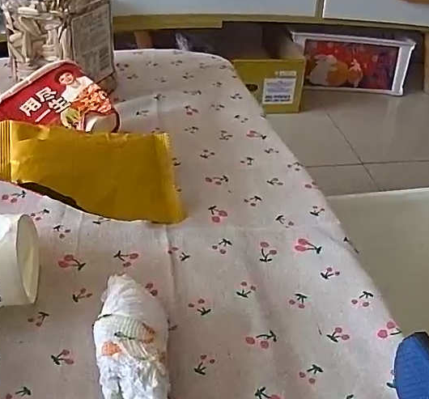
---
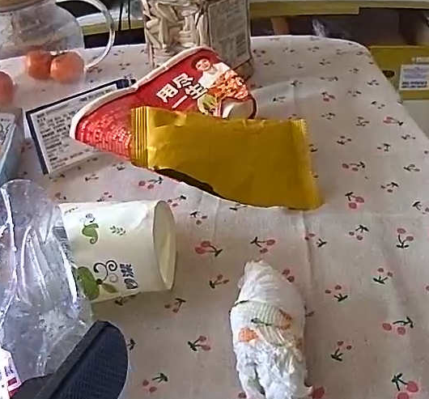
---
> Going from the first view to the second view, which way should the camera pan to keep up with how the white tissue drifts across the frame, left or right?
right
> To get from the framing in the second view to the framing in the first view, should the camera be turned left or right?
right
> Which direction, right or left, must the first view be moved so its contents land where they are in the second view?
right
